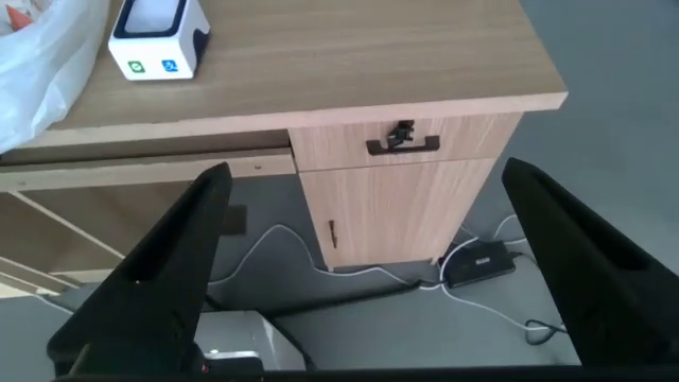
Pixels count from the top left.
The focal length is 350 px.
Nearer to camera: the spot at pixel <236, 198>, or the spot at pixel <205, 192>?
Between the spot at pixel <236, 198> and the spot at pixel <205, 192>, the one more in the foreground is the spot at pixel <205, 192>.
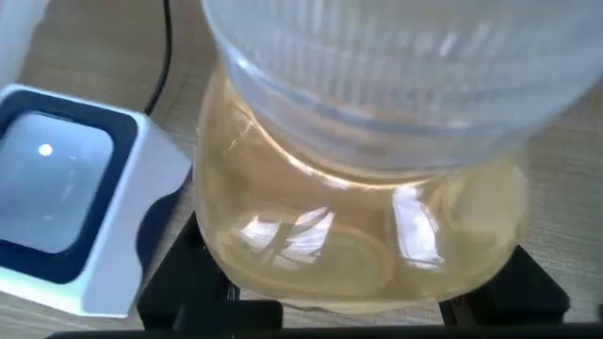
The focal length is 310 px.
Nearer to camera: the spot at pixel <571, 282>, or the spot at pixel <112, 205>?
Between the spot at pixel <571, 282> and the spot at pixel <112, 205>, the one more in the foreground is the spot at pixel <112, 205>.
